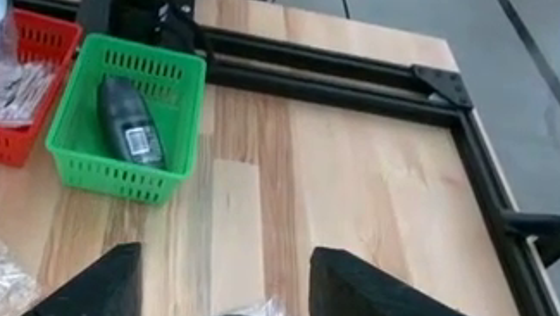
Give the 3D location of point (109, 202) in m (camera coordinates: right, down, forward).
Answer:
(-0.142, 0.037, 0.449)

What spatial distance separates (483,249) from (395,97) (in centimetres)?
18.8

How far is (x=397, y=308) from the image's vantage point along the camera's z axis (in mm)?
80

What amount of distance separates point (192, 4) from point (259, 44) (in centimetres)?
11.1

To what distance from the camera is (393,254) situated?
0.517m

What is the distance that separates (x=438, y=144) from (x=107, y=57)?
36.7cm

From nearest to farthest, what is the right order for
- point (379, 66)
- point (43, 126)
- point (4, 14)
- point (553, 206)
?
point (4, 14)
point (43, 126)
point (379, 66)
point (553, 206)

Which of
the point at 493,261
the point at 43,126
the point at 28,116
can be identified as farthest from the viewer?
the point at 493,261

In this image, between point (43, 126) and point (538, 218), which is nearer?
point (43, 126)

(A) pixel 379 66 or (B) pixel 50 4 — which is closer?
(B) pixel 50 4

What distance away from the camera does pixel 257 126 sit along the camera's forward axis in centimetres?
57.1

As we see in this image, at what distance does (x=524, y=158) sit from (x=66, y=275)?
220.7 centimetres

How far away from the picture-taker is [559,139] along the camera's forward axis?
8.145 feet

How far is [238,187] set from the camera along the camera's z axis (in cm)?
50.9

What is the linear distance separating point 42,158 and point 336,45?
393 mm

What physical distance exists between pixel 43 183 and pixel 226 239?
160 millimetres

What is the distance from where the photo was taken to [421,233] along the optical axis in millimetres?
545

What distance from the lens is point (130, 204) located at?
0.455 metres

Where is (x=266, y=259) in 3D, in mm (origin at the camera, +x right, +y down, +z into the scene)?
(-13, 84, 466)

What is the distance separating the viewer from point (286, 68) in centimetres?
64.2

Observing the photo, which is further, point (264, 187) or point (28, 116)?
point (264, 187)

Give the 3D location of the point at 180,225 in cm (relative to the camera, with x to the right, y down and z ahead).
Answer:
(-8.4, 5.6, 45.9)

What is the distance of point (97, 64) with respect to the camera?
507mm
